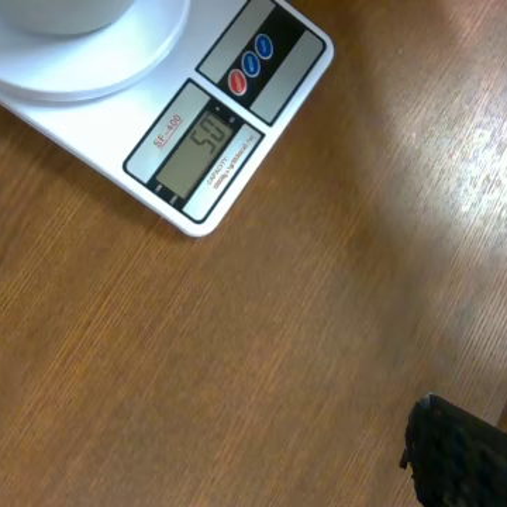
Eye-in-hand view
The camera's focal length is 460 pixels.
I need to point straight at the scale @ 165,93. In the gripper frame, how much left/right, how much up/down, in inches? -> The gripper should go 0.8in left and 1.5in up.
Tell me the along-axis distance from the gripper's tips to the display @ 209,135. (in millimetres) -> 197mm forward.
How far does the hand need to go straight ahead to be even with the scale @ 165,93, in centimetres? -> Something like 20.6cm.
